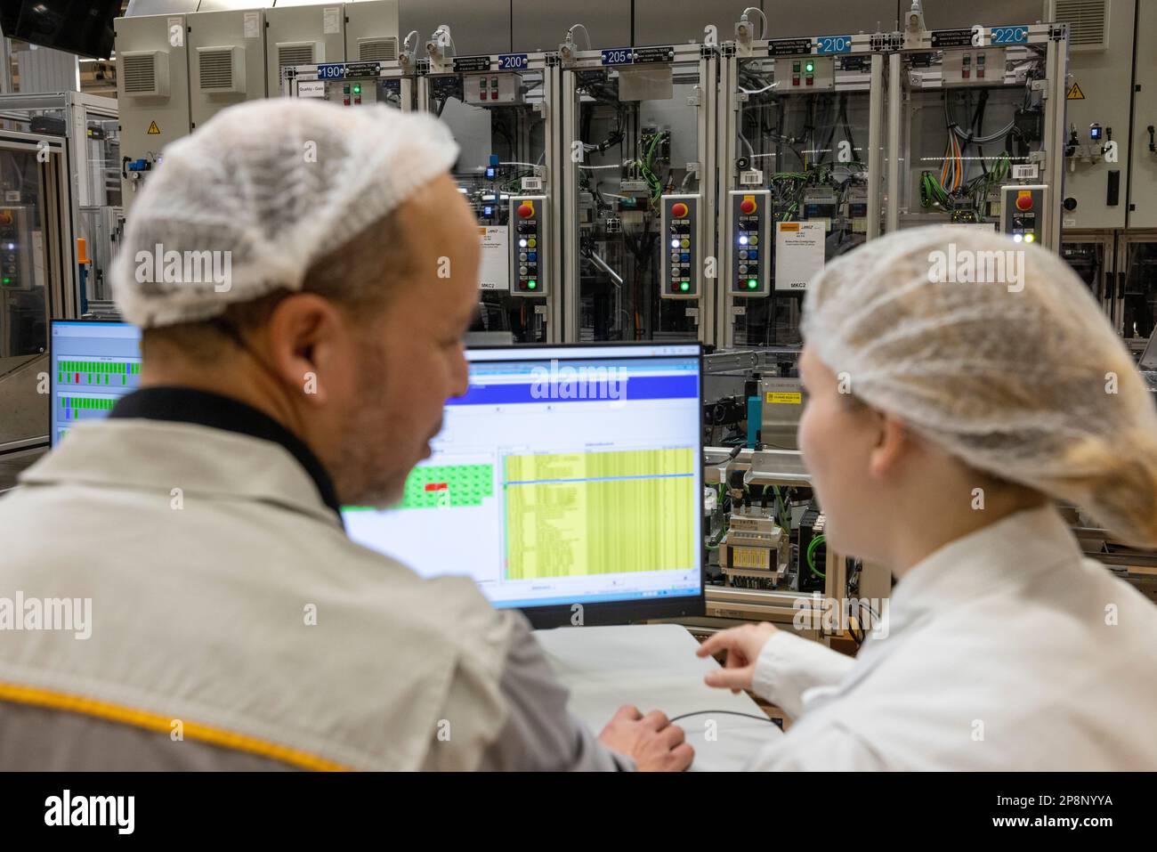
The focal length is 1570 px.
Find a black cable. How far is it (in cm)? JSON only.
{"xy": [725, 713], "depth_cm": 160.1}
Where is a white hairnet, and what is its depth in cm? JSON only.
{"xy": [265, 201], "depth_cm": 109.7}
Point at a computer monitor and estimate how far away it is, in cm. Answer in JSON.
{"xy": [562, 486], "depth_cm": 166.3}
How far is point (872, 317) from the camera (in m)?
1.25
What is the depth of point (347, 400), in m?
1.13
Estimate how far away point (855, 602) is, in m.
1.87
